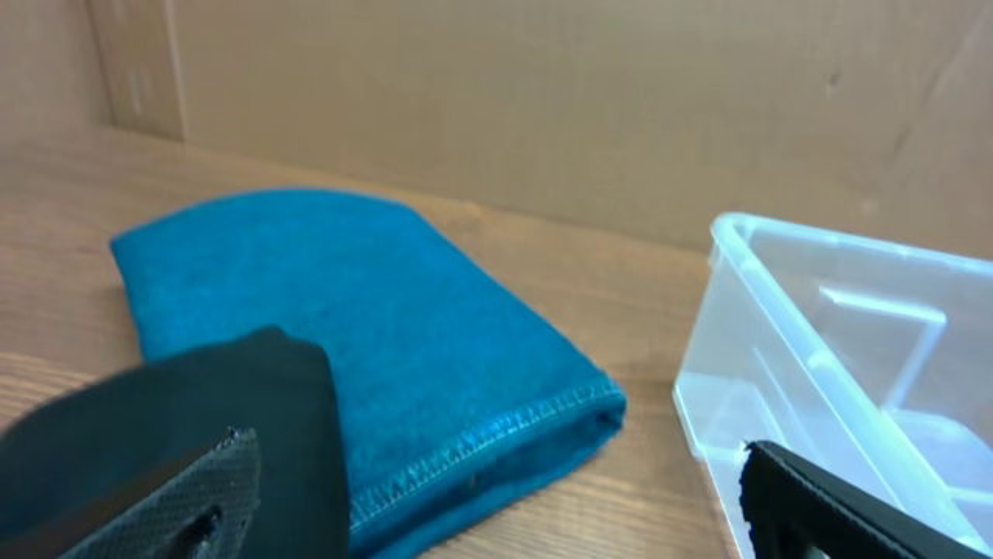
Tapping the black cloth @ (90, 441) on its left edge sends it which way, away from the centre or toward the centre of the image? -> toward the centre
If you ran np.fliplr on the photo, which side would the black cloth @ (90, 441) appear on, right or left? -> right
